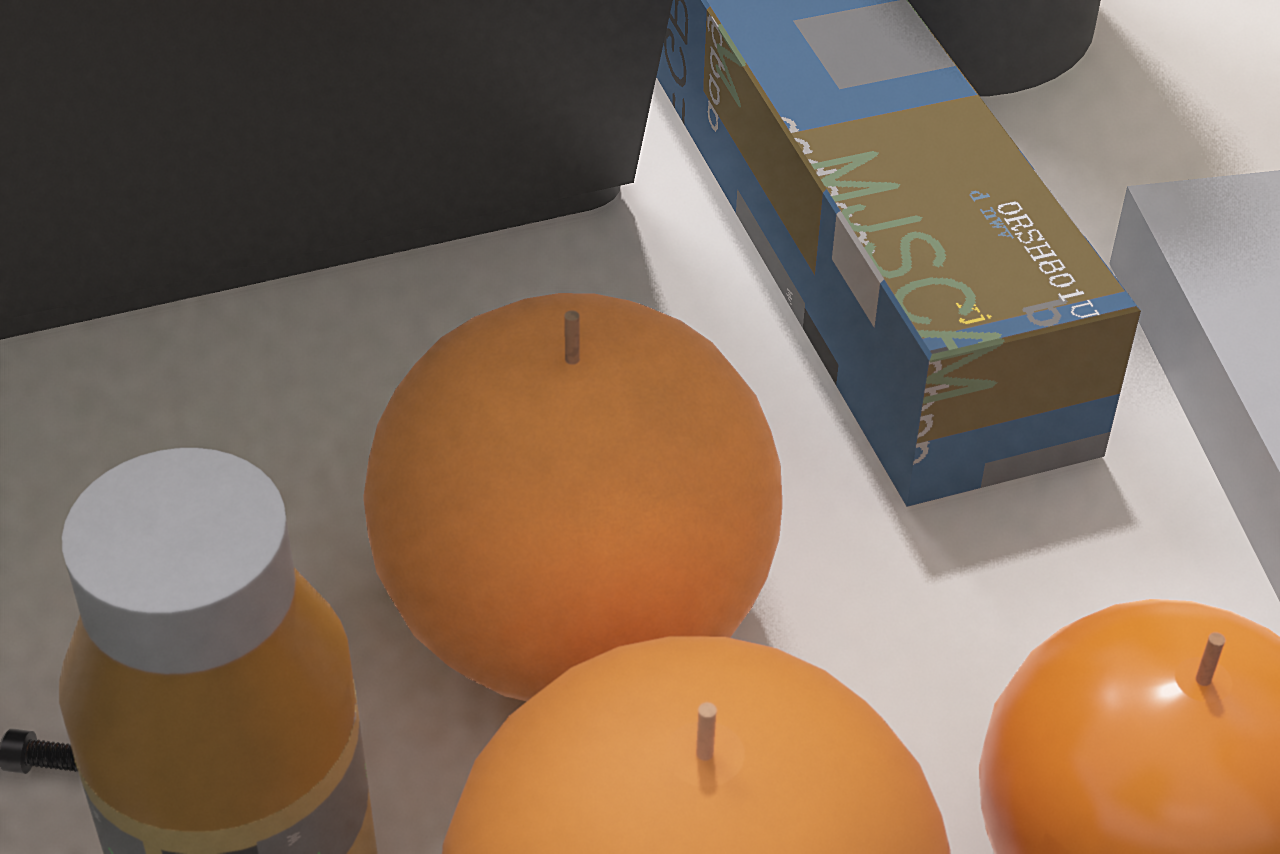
The distance separating pixel [281, 14] and the bottle at [206, 669] is roughly 15 centimetres.
The bottle at [206, 669] appears at a camera distance of 29 centimetres.
A string stretched from pixel [33, 347] to pixel [1197, 194] would measure 26 centimetres.
